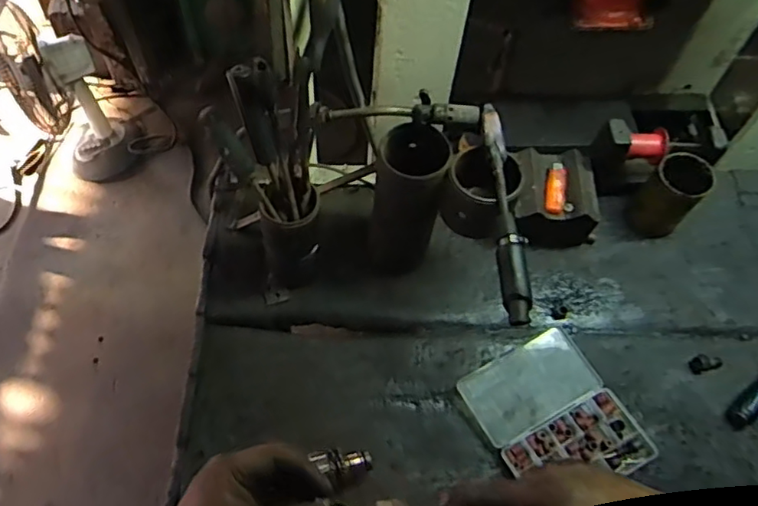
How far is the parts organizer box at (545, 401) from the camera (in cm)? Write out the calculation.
Edge pixels: (532, 338), (628, 475)
Physical span ≈ 21.6 cm
Span in pixels = √((628 - 532)² + (475 - 338)²) = 167 px
Focal length ≈ 580 px
Depth = focal length · physical span / span in pixels = 580 · 21.6 / 167 = 75.0 cm
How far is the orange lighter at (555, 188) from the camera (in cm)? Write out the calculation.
Edge pixels: (557, 162), (554, 214)
Physical span ≈ 7.6 cm
Span in pixels = √((557 - 554)² + (214 - 162)²) = 52 px
Depth = focal length · physical span / span in pixels = 580 · 7.6 / 52 = 84.8 cm
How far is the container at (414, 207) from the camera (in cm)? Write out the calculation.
Edge pixels: (421, 123), (385, 272)
Physical span ≈ 21.2 cm
Span in pixels = √((421 - 385)² + (272 - 123)²) = 153 px
Depth = focal length · physical span / span in pixels = 580 · 21.2 / 153 = 80.4 cm
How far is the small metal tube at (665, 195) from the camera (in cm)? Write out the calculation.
Edge pixels: (703, 158), (634, 232)
Physical span ≈ 14.8 cm
Span in pixels = √((703 - 634)² + (232 - 158)²) = 101 px
Depth = focal length · physical span / span in pixels = 580 · 14.8 / 101 = 85.0 cm
